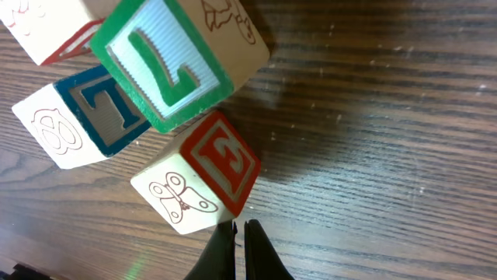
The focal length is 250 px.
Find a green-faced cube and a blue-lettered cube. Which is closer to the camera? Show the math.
Green-faced cube: at (168, 66), depth ≈ 5.9 cm
Blue-lettered cube: at (78, 127), depth ≈ 8.3 cm
Compare the depths: 5.9 < 8.3
Closer: green-faced cube
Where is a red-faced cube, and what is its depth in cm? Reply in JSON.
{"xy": [206, 183], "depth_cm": 7.7}
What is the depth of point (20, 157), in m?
0.17
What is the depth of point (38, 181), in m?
0.18
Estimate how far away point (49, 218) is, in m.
0.21
